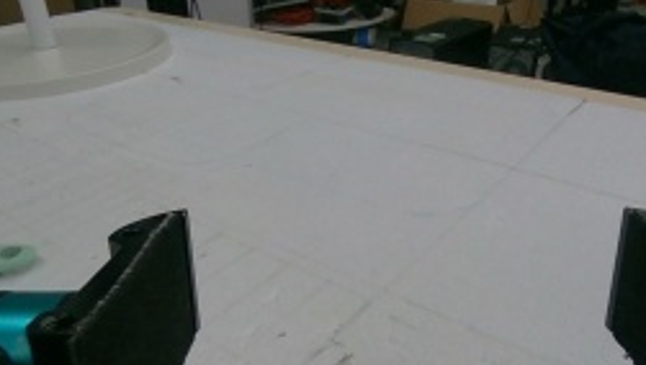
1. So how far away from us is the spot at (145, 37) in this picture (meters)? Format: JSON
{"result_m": 0.532}
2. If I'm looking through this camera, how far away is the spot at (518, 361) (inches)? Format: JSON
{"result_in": 6.4}
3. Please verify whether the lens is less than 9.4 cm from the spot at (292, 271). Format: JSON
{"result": false}
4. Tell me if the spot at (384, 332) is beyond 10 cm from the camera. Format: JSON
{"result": true}
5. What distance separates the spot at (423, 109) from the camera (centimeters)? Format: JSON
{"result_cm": 37.1}
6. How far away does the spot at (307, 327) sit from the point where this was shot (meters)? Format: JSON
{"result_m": 0.182}
